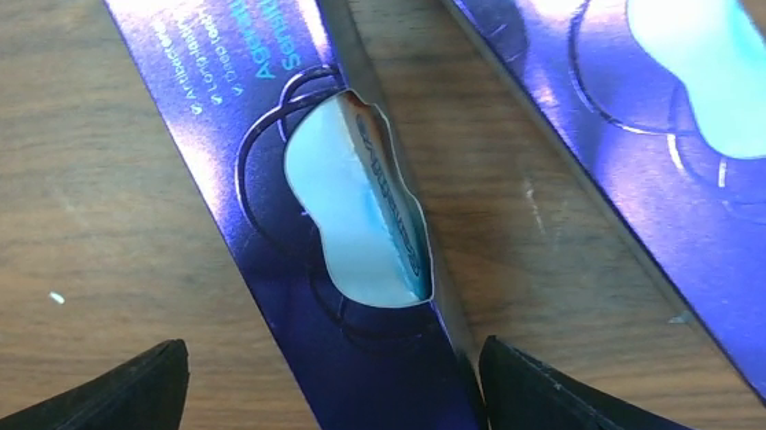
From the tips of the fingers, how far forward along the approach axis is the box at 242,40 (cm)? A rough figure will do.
2 centimetres.
